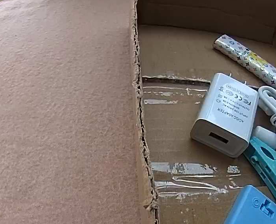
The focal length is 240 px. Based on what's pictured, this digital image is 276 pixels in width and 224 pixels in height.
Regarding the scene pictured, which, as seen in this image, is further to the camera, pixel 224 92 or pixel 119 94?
pixel 119 94

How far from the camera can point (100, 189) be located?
129mm

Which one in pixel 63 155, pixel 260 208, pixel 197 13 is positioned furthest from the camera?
pixel 197 13

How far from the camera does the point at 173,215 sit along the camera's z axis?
0.12m

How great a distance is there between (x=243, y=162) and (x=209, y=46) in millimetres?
117

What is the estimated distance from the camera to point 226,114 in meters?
0.14

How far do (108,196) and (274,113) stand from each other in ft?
0.39

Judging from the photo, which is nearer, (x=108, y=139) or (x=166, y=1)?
(x=108, y=139)

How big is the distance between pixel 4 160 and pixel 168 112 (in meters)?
0.11

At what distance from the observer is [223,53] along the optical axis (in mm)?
206

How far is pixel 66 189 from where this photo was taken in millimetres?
128

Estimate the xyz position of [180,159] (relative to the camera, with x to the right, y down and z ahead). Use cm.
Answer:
(2.5, 2.8, 14.0)

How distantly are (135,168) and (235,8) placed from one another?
18.2cm

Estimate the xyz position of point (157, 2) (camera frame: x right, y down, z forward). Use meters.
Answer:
(0.015, -0.102, 0.207)

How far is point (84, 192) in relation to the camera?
0.13 m

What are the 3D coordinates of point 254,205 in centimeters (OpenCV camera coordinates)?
(6.3, 4.8, 11.4)

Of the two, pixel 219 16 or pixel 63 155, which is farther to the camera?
pixel 219 16

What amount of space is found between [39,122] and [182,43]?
134 mm

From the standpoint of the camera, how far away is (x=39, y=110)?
6.28 inches

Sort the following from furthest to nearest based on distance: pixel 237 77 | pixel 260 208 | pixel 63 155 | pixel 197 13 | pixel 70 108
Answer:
pixel 197 13, pixel 237 77, pixel 70 108, pixel 63 155, pixel 260 208

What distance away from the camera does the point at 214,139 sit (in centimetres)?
13.8

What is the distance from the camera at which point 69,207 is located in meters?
0.12
